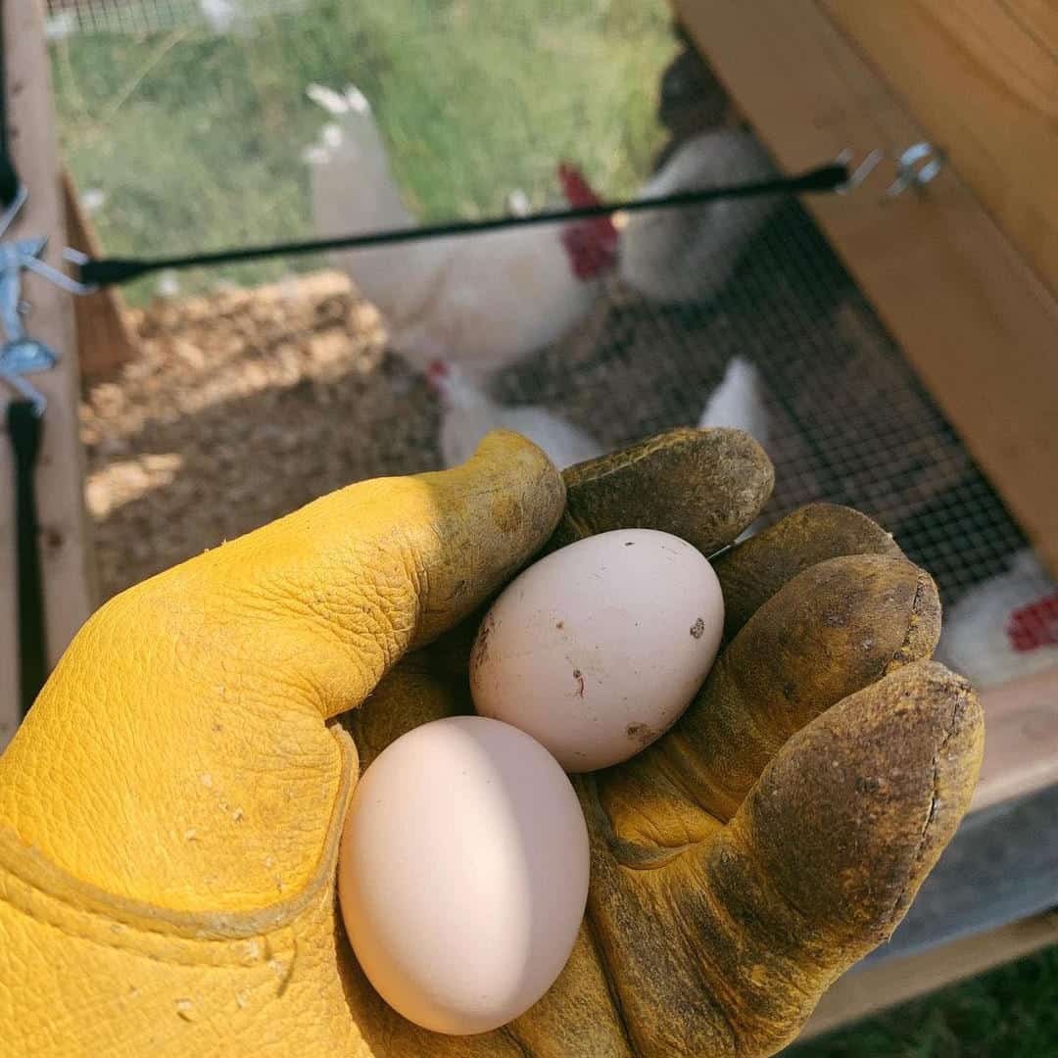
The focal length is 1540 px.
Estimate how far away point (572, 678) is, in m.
0.289
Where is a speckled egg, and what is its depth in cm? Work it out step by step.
Pixel: (599, 646)
Edges: (493, 717), (709, 565)
Span in the image = √((709 - 493)² + (717 - 565)²) = 264 px
Real span ≈ 5.0 cm
Depth = focal length × real span / span in the image = 1540 × 5.0 / 264 = 29.2 cm
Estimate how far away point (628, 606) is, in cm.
29.0
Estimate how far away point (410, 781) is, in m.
0.277
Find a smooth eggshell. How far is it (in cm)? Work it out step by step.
Pixel: (462, 872)
Edges: (459, 1033), (468, 716)
Span in the image = √((468 - 459)² + (1033 - 716)²) = 317 px
Real span ≈ 5.6 cm
Depth = focal length × real span / span in the image = 1540 × 5.6 / 317 = 27.2 cm
